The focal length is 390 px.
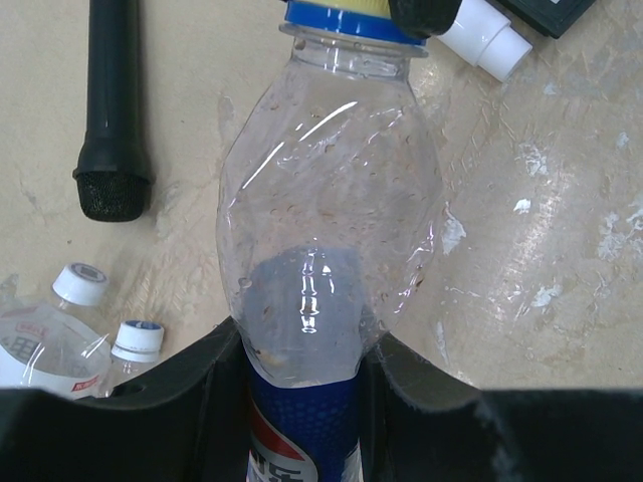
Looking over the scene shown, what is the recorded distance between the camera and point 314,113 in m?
0.08

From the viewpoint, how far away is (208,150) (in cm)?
29.8

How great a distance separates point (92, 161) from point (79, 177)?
0.02 metres

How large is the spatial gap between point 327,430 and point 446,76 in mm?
243

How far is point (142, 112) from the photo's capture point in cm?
31.1

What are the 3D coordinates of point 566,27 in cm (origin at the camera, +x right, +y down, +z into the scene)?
(14.2, -12.9, 23.0)

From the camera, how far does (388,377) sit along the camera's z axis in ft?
0.26

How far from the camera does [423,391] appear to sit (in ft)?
0.23

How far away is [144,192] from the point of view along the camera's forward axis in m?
0.29

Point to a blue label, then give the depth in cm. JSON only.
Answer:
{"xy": [301, 432], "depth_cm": 10.1}

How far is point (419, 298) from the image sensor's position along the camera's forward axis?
261mm

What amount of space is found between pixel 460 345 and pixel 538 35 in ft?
0.68

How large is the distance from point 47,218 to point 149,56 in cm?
15.9

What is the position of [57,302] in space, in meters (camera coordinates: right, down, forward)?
(-0.184, 0.040, 0.264)

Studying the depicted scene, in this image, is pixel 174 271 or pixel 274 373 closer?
pixel 274 373

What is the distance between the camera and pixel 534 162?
25.0 cm

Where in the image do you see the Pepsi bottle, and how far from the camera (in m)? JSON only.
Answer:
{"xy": [327, 201], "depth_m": 0.083}

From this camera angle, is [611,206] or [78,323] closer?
[611,206]

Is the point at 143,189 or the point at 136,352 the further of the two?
the point at 143,189
